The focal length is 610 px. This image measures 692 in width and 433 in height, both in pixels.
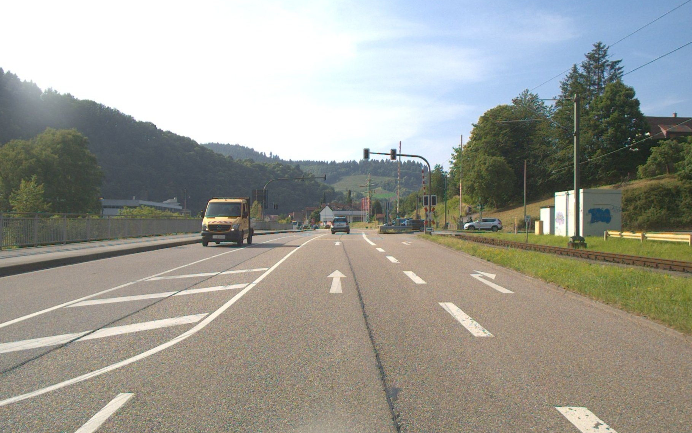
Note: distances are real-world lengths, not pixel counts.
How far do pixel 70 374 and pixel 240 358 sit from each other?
1616 millimetres

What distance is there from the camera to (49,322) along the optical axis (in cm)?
809

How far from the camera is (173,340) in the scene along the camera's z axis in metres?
7.26

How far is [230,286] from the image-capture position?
41.2 feet

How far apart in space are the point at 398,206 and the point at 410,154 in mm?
16466

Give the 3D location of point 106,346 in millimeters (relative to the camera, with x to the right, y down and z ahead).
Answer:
(-2673, 1378, 6849)

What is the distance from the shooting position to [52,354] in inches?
255

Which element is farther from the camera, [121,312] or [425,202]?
[425,202]

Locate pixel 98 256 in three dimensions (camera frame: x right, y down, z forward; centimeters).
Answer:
(-824, 126, 2047)

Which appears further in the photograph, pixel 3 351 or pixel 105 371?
pixel 3 351

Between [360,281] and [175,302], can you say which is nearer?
[175,302]

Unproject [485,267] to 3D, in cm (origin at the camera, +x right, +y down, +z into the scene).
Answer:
(392, 136, 1726)

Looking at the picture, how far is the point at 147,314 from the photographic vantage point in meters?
9.07

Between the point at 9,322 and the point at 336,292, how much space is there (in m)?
5.60

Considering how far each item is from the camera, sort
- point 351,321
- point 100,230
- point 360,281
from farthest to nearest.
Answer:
point 100,230 > point 360,281 > point 351,321

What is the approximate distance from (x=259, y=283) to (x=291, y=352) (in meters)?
6.61

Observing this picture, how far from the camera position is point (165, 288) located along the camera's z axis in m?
12.2

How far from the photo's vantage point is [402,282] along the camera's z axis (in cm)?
1348

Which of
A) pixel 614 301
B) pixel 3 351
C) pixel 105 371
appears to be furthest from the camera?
pixel 614 301

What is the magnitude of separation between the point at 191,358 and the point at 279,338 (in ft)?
4.44

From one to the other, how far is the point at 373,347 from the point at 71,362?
10.3ft

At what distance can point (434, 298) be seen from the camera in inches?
427

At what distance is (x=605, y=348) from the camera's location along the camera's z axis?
693cm
